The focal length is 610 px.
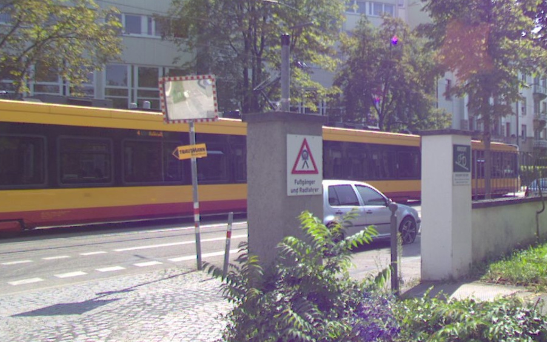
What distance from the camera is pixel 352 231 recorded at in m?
4.52

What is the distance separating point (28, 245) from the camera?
14.8m

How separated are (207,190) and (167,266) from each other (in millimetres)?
8185

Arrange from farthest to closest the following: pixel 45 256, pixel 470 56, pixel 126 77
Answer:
pixel 126 77 > pixel 470 56 > pixel 45 256

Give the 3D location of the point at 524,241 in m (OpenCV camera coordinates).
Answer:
(3.91, 1.07, 9.01)

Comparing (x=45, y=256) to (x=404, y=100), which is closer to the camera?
(x=45, y=256)

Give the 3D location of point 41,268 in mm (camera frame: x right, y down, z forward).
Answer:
(-4019, 1655, 11302)

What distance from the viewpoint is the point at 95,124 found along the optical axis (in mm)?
16972

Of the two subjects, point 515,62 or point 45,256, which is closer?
point 45,256

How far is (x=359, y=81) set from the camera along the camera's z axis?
3876 cm

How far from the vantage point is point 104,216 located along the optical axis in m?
17.1

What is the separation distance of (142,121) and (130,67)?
807 inches

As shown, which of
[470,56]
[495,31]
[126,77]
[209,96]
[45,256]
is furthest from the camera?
[126,77]

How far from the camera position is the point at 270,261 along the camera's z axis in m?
11.4

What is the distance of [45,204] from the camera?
15998 mm

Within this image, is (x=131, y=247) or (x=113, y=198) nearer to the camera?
(x=131, y=247)

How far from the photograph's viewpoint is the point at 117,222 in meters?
17.4

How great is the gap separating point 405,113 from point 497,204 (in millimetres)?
36204

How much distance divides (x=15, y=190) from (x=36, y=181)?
517mm

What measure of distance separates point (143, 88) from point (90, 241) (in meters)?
27.8

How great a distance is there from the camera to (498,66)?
17.6m

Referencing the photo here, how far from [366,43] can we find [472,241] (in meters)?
32.4

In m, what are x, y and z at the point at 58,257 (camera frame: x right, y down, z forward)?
(-4.13, 1.63, 12.48)
